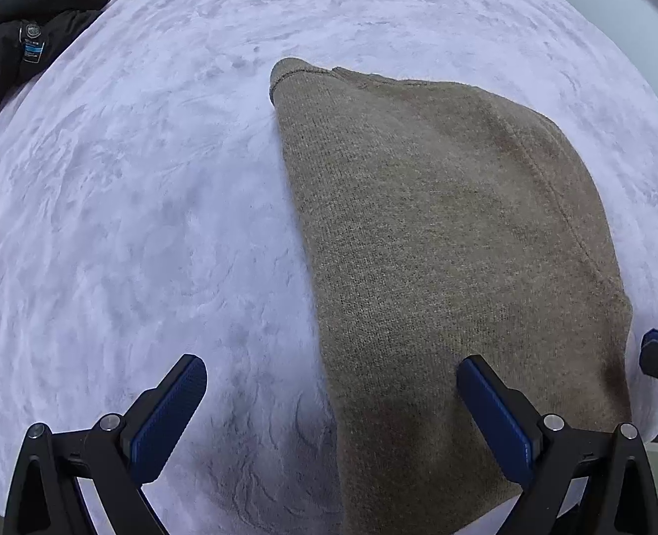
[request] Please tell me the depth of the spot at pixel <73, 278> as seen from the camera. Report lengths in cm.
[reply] 18.3 centimeters
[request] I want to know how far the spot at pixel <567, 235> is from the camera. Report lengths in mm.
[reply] 144 millimeters
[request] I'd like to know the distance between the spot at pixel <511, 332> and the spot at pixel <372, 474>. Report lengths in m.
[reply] 0.093 meters
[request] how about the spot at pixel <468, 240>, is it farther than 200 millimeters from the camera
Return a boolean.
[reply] false
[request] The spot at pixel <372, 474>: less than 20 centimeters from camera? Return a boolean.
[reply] true
